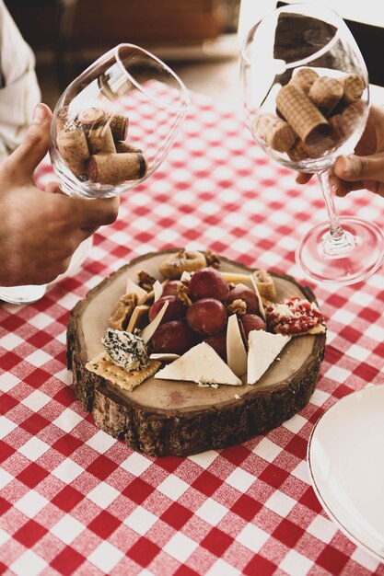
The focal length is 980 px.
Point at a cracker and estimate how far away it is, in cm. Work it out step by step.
Pixel: (120, 374)
Endpoints: (86, 366), (151, 375)
Size in pixels = √((151 - 86)² + (375 - 366)²) = 66 px
Actual size ≈ 5.2 cm
Depth = focal length × actual size / size in pixels = 980 × 5.2 / 66 = 77.2 cm
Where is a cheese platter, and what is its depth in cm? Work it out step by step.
Pixel: (200, 362)
Endpoints: (67, 357), (323, 353)
Size in pixels = √((323 - 67)² + (357 - 353)²) = 256 px
Actual size ≈ 20.2 cm
Depth = focal length × actual size / size in pixels = 980 × 20.2 / 256 = 77.3 cm
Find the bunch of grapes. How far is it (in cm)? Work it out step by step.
Pixel: (203, 313)
Endpoints: (150, 320), (257, 299)
Size in pixels = √((257 - 150)² + (320 - 299)²) = 109 px
Actual size ≈ 8.8 cm
Depth = focal length × actual size / size in pixels = 980 × 8.8 / 109 = 79.1 cm
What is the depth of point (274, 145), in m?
0.694
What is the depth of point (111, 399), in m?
0.750
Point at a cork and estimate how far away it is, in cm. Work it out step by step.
Pixel: (116, 167)
Endpoints: (87, 170), (146, 166)
Size in pixels = √((146 - 87)² + (170 - 166)²) = 59 px
Actual size ≈ 4.2 cm
Depth = focal length × actual size / size in pixels = 980 × 4.2 / 59 = 69.8 cm
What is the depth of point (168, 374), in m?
0.763
